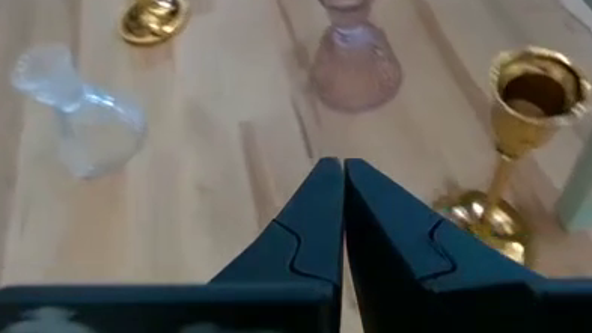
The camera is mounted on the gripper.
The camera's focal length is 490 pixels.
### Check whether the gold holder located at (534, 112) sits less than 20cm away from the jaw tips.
Yes

